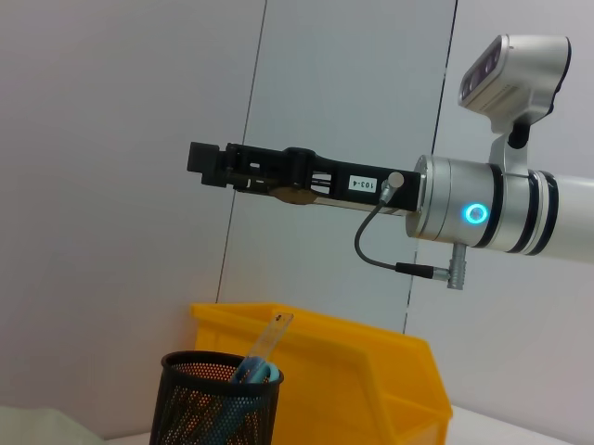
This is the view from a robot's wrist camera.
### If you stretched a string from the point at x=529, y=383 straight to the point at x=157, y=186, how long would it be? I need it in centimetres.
58.4 centimetres

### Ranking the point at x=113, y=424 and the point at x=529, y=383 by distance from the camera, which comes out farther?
the point at x=529, y=383

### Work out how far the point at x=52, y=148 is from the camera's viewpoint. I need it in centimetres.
43.0 centimetres

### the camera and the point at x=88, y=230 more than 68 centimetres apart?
nope

